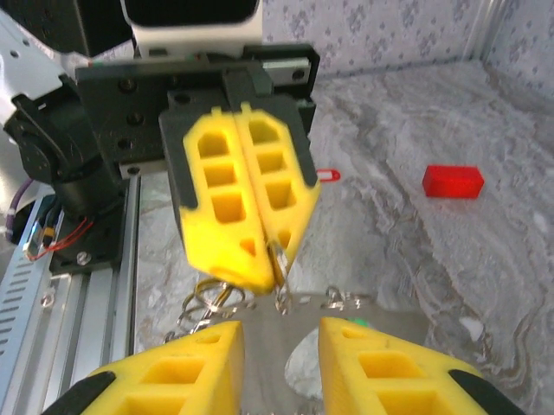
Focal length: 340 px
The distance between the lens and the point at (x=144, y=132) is 0.142 m.
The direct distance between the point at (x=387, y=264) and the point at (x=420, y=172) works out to 0.169 m.
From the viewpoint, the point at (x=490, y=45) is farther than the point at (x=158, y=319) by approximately 0.420 m.
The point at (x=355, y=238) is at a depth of 0.374 m.
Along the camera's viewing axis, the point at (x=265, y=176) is 0.118 m out.
